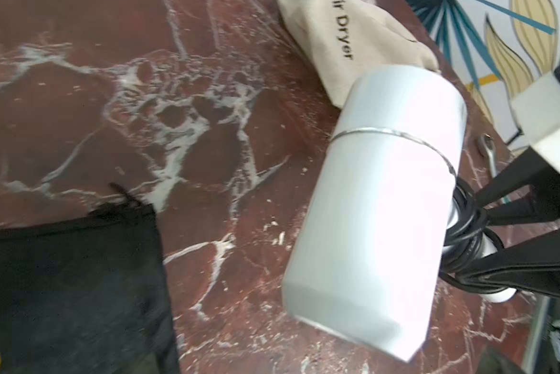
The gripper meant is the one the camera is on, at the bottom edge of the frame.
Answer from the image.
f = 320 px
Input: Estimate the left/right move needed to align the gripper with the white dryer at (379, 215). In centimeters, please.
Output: Right by 2.5 centimeters.
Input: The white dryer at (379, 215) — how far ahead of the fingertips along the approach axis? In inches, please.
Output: Approximately 1.7 inches.
